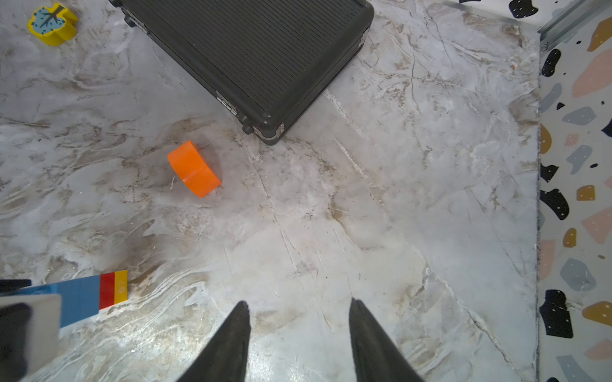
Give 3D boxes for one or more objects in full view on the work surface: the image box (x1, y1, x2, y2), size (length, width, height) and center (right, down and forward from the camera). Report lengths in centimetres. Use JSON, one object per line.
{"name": "orange plastic block", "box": [168, 140, 222, 198], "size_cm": [5.4, 3.2, 3.7], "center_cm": [-13.4, -2.3, 26.1]}

